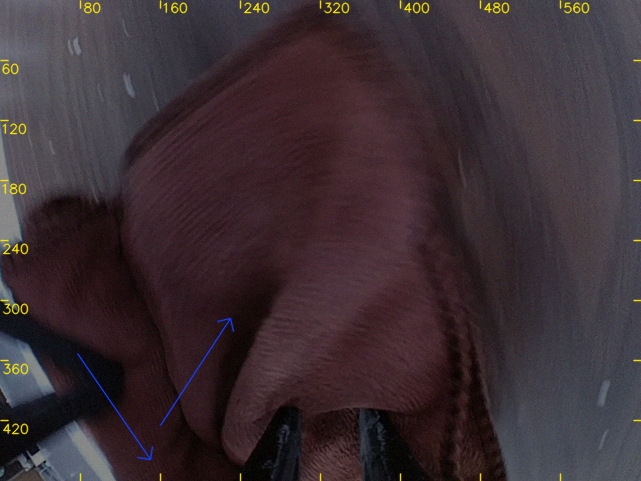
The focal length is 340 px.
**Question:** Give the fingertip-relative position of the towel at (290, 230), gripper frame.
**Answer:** 1.0 centimetres to the left, 5.6 centimetres up and 1.3 centimetres forward.

